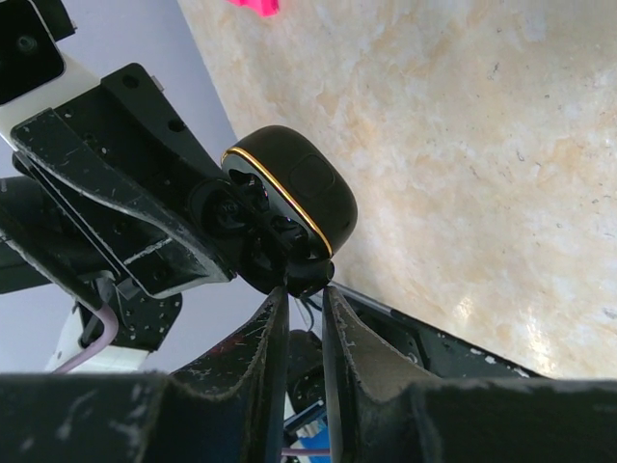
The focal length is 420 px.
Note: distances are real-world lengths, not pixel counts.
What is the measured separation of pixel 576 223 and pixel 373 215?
214mm

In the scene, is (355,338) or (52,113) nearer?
(355,338)

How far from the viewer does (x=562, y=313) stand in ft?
0.882

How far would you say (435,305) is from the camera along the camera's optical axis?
404 mm

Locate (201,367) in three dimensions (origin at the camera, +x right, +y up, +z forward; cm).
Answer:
(-2.0, -2.5, 7.7)

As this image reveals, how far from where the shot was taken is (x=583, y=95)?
196mm

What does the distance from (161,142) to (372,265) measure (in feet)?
1.072

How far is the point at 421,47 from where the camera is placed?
269mm

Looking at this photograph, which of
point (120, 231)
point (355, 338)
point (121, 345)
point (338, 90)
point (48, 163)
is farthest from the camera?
point (338, 90)

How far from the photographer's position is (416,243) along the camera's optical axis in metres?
0.380

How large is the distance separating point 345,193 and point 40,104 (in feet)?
0.540

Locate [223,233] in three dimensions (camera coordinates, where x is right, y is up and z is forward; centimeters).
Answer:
(-3.3, -0.1, 16.3)

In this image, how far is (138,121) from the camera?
20.1 cm

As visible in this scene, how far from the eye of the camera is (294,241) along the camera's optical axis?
15.3 cm

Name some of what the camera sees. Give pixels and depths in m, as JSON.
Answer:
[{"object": "gold-rimmed lid", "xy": [294, 193], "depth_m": 0.142}]

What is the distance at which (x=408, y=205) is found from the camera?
0.364 m

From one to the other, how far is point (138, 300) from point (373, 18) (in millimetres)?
265

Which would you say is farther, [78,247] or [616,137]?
[78,247]
